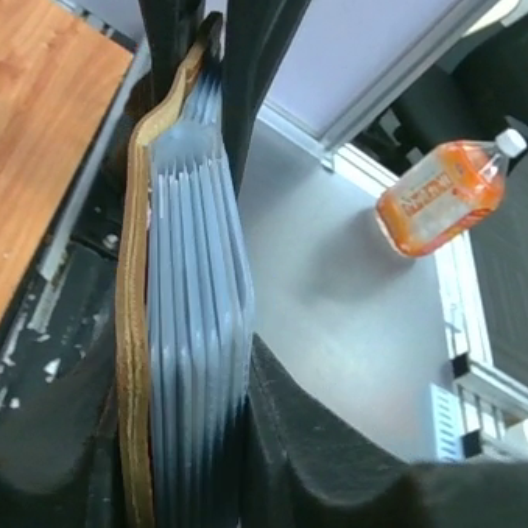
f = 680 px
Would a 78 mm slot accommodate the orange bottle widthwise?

no

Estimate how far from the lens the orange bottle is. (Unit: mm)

around 825 mm

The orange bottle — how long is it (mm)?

around 203 mm

